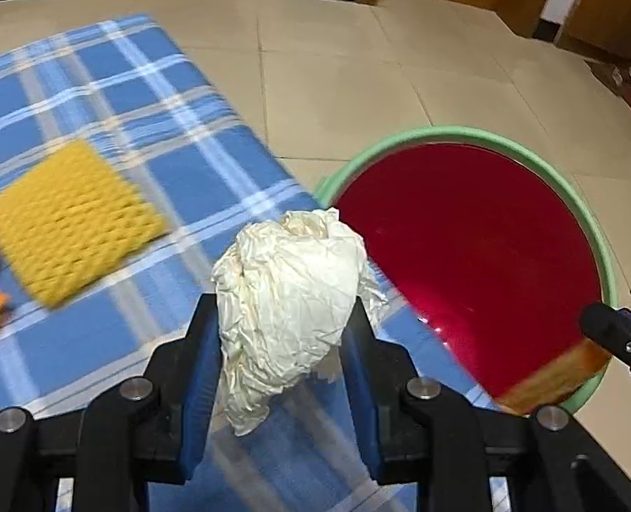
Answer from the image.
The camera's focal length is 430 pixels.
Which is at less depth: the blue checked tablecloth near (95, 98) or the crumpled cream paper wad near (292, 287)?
the crumpled cream paper wad
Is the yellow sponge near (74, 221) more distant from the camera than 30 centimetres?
nope
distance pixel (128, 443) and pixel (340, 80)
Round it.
around 133 centimetres
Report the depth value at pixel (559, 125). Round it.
around 140 centimetres
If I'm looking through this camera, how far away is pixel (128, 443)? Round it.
around 6 centimetres
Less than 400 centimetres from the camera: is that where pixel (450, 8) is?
yep
